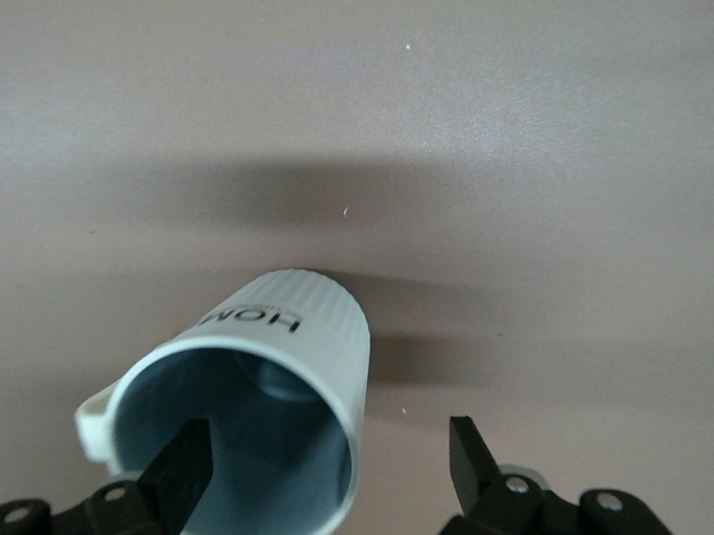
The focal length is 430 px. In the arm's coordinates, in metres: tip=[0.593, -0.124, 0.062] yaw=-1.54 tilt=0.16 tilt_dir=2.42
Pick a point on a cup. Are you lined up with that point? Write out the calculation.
Cup: at (293, 333)
Spot straight below the gripper: (353, 347)
Offset right in the picture ≈ -0.012 m
Offset up in the picture ≈ 0.039 m
Picture right, in the arm's axes = (cos(yaw), sin(yaw)) = (cos(-1.54), sin(-1.54)) = (0.031, -1.000)
Picture up, in the arm's axes = (-sin(yaw), cos(yaw)) = (1.000, 0.031)
Move = offset right * picture right + offset up * picture up = -0.012 * (0.031, -1.000) + 0.039 * (1.000, 0.031) = (0.039, 0.013) m
Target = tip + move = (0.593, -0.124) + (0.039, 0.013) = (0.632, -0.111) m
Distance to move = sqrt(0.039^2 + 0.013^2) = 0.041 m
Lined up (within 0.02 m)? 0.041 >= 0.02, so no
